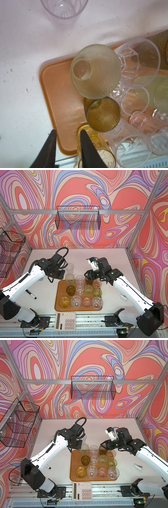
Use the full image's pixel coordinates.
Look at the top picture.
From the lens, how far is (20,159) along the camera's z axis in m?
0.271

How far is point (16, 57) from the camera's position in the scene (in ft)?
0.710

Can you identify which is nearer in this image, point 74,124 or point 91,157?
point 91,157

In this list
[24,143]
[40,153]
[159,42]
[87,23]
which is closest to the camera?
[40,153]

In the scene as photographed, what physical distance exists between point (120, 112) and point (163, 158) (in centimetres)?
31.1

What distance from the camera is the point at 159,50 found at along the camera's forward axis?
195 millimetres

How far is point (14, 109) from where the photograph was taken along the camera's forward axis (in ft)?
0.785

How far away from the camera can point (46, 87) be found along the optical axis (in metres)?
0.244

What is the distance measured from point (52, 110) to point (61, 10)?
24.6 centimetres

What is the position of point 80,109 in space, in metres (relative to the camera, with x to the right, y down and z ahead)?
(-0.012, 0.070, 0.279)

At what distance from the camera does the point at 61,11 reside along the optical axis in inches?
8.76

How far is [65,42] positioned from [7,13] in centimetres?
15.4

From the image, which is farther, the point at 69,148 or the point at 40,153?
the point at 69,148

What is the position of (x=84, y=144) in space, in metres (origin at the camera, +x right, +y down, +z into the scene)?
(-0.001, 0.044, 0.075)

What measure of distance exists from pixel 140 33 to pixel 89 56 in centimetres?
20.8

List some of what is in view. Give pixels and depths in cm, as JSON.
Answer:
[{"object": "tray", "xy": [53, 93], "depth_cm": 25.2}]

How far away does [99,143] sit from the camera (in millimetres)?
232

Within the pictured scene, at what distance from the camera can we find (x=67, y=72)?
0.250 metres
